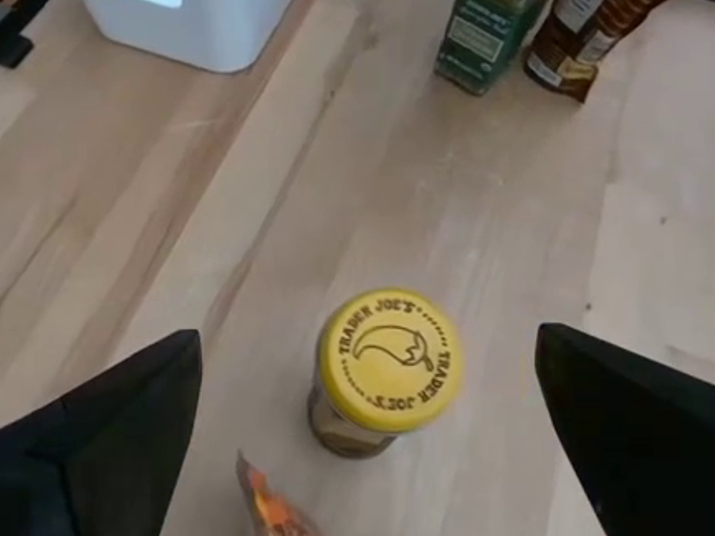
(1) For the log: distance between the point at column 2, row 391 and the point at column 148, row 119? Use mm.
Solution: 186 millimetres.
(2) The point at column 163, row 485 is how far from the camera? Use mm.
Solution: 84 millimetres.
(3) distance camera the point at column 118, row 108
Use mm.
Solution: 342 millimetres.
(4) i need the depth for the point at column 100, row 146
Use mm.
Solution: 328 millimetres.
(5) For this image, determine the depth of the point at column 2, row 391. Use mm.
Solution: 260 millimetres.
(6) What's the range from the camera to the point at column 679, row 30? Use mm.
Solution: 429 millimetres.
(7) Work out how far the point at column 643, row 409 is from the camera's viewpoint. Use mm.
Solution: 79 millimetres.
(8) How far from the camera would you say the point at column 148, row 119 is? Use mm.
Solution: 340 millimetres.
